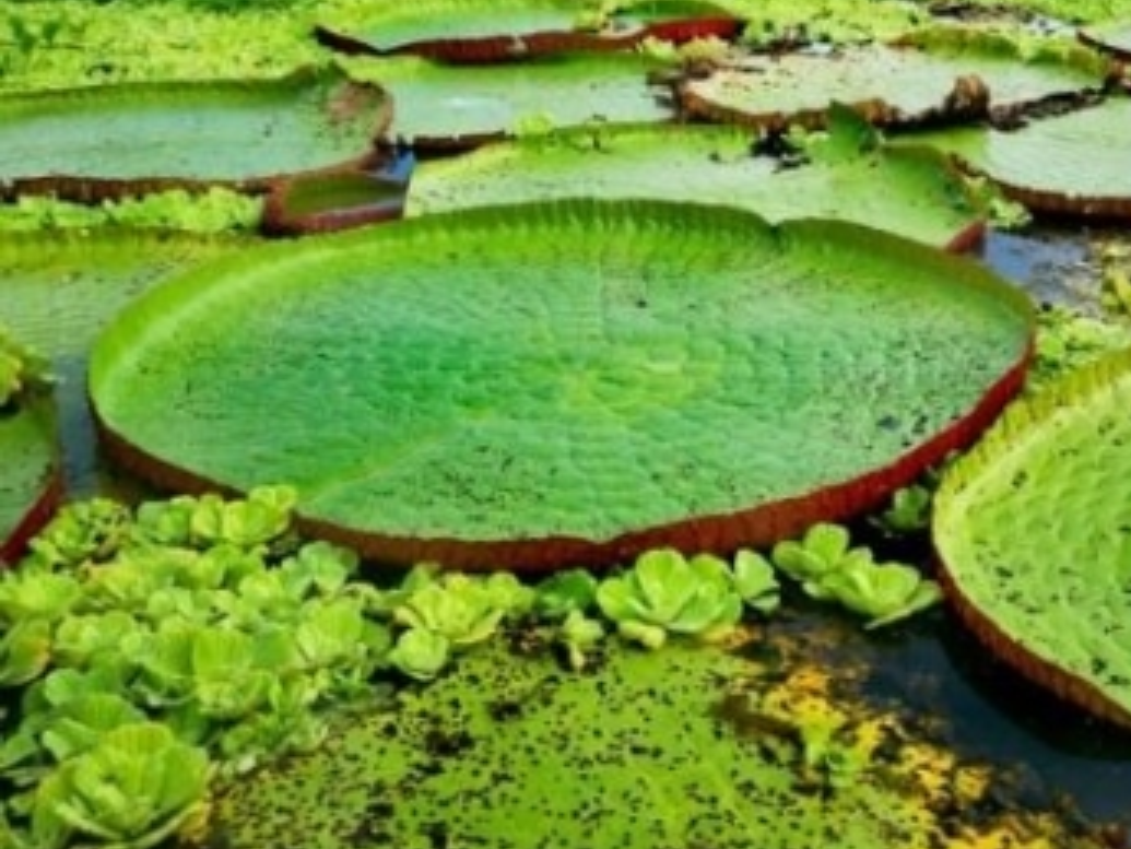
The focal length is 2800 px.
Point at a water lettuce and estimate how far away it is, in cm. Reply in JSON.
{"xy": [670, 598], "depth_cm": 375.3}
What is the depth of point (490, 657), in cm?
371.7
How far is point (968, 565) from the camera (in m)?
3.810
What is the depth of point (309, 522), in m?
3.992
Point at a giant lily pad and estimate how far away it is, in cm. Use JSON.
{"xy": [565, 378], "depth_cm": 444.9}
